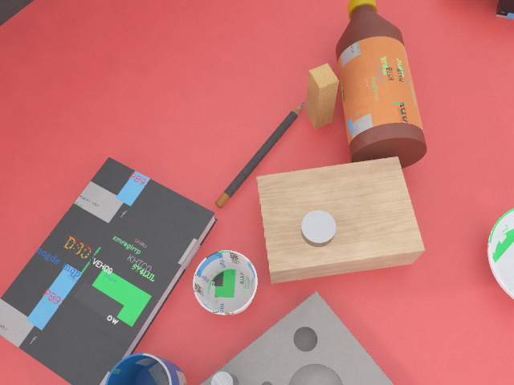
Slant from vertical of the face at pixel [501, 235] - 41°
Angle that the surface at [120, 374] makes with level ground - 89°
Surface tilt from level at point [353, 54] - 42°
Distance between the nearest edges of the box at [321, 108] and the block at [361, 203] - 0.065 m
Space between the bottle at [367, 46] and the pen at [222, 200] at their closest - 0.041 m
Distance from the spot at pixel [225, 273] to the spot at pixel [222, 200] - 0.072 m
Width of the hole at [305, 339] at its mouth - 0.020 m
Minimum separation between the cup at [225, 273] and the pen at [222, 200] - 0.060 m
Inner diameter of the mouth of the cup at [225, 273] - 0.050 m
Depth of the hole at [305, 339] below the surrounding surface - 0.014 m
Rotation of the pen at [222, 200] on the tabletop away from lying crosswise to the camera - 53°
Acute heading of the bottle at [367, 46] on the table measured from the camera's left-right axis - 88°
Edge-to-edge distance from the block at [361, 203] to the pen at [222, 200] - 0.020 m
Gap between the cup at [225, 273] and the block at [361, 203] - 0.011 m
